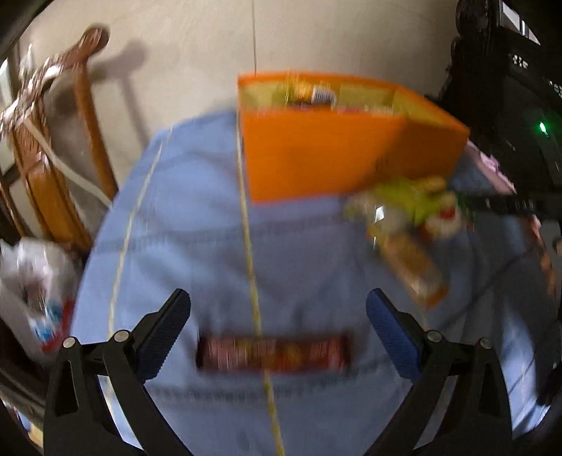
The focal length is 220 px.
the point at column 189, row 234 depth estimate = 23 cm
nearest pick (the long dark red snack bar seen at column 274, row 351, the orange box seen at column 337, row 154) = The long dark red snack bar
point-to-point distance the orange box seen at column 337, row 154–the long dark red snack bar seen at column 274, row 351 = 18 cm
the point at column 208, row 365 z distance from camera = 14 cm
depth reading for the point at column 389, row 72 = 35 cm
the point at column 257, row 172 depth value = 19 cm
